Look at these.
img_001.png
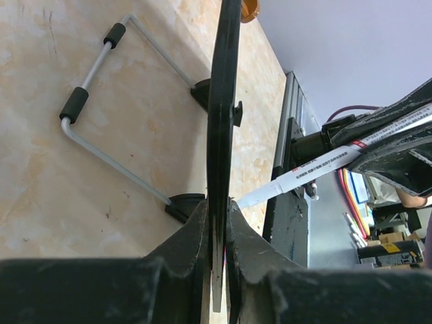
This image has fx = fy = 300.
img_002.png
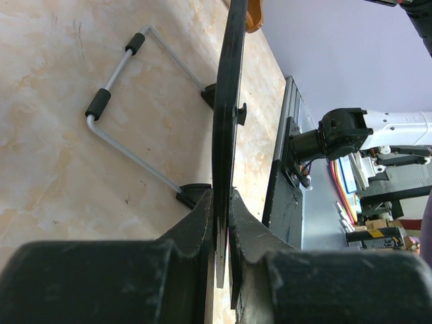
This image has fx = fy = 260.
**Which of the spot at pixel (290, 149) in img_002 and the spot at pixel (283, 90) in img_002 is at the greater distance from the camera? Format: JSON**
{"estimate": "spot at pixel (283, 90) in img_002"}

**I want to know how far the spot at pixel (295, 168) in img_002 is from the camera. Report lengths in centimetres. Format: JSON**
{"estimate_cm": 53.9}

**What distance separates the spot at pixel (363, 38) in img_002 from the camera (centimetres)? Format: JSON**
{"estimate_cm": 67.3}

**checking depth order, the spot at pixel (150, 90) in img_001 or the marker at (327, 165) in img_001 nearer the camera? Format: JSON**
{"estimate": "marker at (327, 165) in img_001"}

